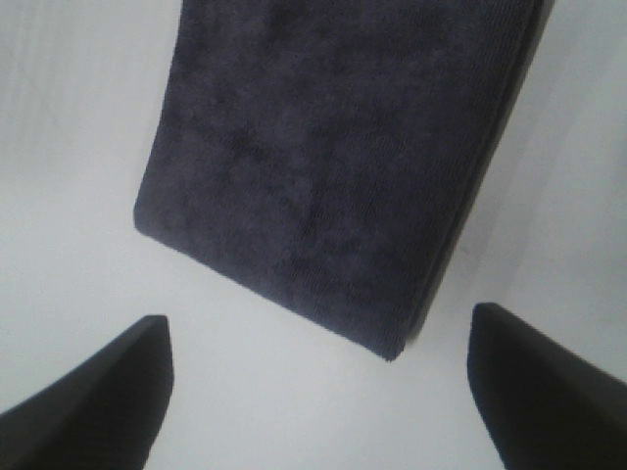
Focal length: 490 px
I'd like the distance from the camera to point (x=154, y=298). Report lengths in cm. Format: JSON Answer: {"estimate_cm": 28.3}
Between point (x=265, y=133) and point (x=468, y=321), how far is it? Report lengths in cm. Format: JSON Answer: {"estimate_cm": 12.3}
What distance is point (x=468, y=321) from the camera at? Report lengths in cm. Format: JSON Answer: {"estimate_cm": 21.3}
Please report the distance between the lens and point (x=183, y=210). Report lengths in cm. Format: JSON Answer: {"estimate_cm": 25.1}
How far is point (x=68, y=248) from where the picture was taken? Report lengths in cm. Format: JSON Answer: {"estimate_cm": 30.7}
